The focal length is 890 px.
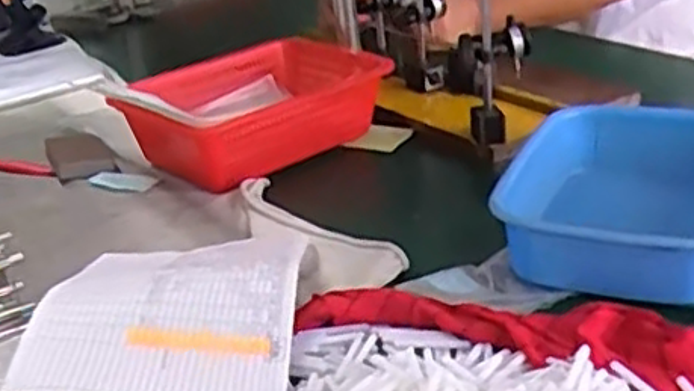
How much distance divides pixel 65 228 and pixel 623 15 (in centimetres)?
98.7

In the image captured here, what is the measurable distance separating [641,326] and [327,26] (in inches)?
28.80

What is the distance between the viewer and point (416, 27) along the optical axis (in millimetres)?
1204

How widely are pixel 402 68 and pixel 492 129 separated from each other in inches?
10.44

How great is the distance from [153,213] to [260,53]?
0.31 meters

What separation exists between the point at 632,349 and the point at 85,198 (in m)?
0.62

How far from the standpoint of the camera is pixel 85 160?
3.417 feet

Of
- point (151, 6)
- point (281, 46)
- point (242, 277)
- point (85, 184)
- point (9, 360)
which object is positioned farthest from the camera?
point (151, 6)

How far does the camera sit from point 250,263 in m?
0.76

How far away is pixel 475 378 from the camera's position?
62.3cm

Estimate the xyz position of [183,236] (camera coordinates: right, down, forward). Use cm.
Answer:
(-16.6, 4.2, 89.5)

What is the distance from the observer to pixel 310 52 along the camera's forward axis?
46.30 inches

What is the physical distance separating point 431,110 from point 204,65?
302 millimetres

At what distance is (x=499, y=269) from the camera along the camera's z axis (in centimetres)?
80.2

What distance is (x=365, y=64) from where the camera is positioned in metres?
1.10

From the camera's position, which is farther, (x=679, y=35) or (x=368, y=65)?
(x=679, y=35)

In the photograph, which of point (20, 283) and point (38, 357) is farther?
point (20, 283)

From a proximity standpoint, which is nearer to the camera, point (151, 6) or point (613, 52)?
point (613, 52)

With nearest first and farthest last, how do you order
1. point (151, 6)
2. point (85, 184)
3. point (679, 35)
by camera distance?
point (85, 184), point (679, 35), point (151, 6)

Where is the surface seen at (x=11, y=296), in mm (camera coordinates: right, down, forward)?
(-281, 85, 724)

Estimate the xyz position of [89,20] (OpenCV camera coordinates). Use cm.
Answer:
(-50.3, -34.4, 171.9)

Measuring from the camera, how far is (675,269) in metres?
0.72

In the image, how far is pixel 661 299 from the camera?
735 mm
